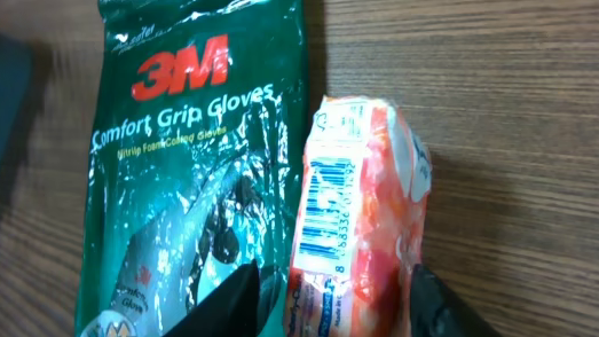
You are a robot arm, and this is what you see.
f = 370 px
In the wrist view, how should the gripper be shifted to sit in line with the packet at [356, 249]? Give it in centimetres. No need to be exact. -> right by 1 centimeter, up by 1 centimeter
